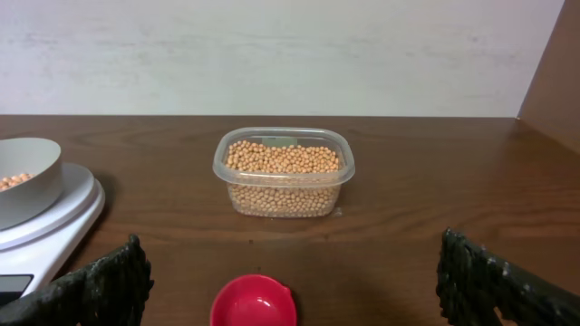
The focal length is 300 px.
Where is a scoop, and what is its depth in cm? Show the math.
Position in the image: (255, 302)
Opposite edges: (215, 299), (293, 299)
Apparent span = 293 - 215 = 78 px
True span ≈ 6.0 cm
Depth = focal length * true span / apparent span = 300 * 6.0 / 78 = 23.1 cm
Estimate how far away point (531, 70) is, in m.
0.590
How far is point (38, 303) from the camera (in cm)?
6.0
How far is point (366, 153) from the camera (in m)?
0.486
